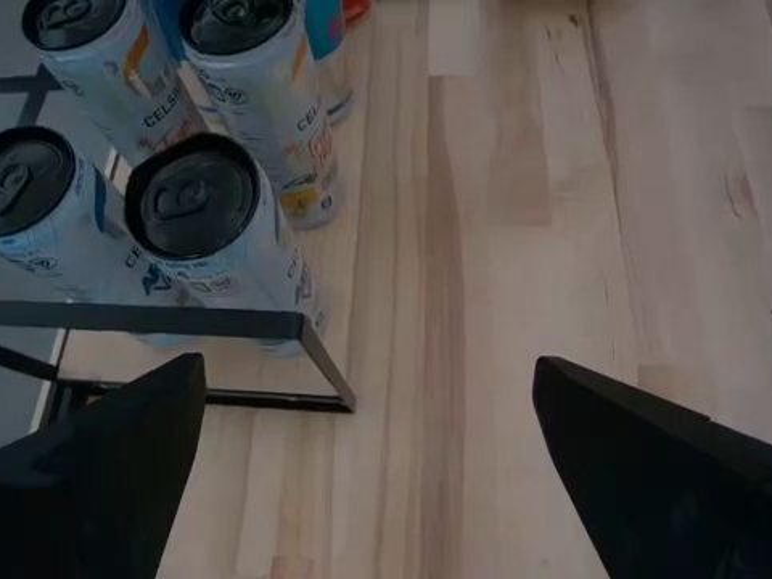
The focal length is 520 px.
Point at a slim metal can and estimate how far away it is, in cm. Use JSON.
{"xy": [34, 201], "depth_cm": 20.7}
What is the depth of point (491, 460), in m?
0.33
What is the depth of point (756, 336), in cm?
33.5
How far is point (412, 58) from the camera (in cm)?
47.0
